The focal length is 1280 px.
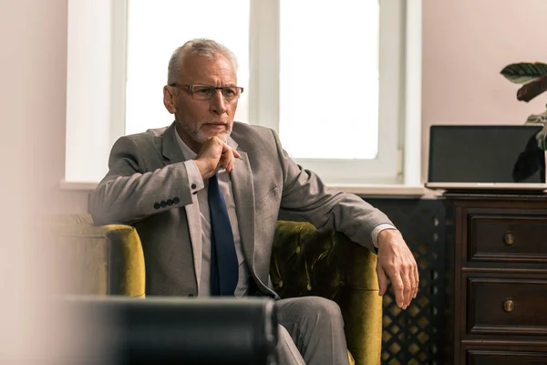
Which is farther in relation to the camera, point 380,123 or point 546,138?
point 380,123

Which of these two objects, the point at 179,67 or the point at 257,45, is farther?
the point at 257,45

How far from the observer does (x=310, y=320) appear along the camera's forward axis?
2901mm

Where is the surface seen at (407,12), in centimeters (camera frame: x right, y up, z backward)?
(54, 68, -514)

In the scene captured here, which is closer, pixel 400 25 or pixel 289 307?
pixel 289 307

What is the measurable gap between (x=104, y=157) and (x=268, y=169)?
1573 mm

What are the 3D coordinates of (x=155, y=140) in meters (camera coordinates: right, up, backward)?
(-0.32, 0.12, -3.50)

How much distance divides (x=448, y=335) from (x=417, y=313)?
0.80 m

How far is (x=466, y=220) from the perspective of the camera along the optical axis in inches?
155

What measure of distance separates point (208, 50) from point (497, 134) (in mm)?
1264

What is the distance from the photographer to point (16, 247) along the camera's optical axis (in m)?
0.22

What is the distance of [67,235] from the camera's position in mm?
302

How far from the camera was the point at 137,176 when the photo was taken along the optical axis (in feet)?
10.4

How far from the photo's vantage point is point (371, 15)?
17.4 feet

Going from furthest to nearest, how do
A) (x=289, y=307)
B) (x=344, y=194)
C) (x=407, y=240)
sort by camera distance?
(x=407, y=240)
(x=344, y=194)
(x=289, y=307)

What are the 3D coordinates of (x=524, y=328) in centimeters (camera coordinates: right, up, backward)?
(77, -45, -391)

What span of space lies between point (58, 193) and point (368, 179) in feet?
16.6

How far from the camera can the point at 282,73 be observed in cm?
533

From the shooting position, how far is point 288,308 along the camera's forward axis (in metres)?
3.00

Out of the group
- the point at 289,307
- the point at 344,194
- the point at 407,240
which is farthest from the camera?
the point at 407,240

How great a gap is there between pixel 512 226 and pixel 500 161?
446 mm

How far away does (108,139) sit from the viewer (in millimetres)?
5192

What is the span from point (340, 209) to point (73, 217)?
3.13m
